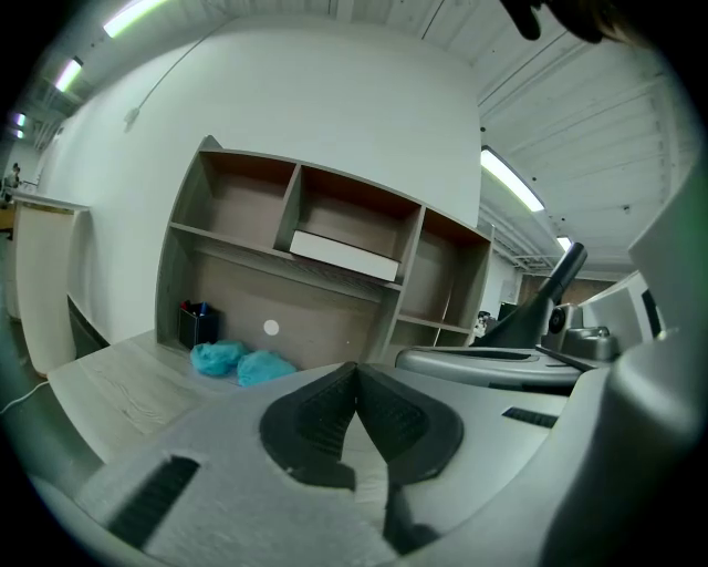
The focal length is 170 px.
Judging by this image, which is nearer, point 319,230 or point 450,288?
point 319,230

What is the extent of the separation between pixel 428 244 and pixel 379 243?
0.540ft

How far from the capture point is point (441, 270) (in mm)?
524

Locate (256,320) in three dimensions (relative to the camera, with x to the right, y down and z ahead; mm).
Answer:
(-295, 117, 454)

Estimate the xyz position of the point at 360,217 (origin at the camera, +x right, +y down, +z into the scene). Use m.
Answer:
(0.017, -0.191, 0.478)

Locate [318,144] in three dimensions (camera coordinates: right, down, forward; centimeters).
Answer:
(-12.0, -45.5, 45.6)

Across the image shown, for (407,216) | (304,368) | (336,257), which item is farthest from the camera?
(304,368)

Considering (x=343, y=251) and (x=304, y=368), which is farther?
(x=304, y=368)

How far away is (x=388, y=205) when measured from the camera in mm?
420

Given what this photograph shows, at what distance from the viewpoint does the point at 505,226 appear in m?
2.46

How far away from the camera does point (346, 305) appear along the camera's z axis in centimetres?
48.7

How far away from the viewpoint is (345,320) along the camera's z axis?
0.49 m

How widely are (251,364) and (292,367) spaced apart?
0.12 meters

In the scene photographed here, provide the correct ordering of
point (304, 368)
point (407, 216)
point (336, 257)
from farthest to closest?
point (304, 368)
point (407, 216)
point (336, 257)

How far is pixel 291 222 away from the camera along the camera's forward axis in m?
0.40

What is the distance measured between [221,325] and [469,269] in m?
0.80

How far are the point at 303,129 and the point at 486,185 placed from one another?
8.660 feet

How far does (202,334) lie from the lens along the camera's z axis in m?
0.36

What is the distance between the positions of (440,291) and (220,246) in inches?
27.57

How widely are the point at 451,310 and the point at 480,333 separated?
2.29 meters

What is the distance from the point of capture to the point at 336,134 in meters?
0.46

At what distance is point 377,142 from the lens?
48.4 cm
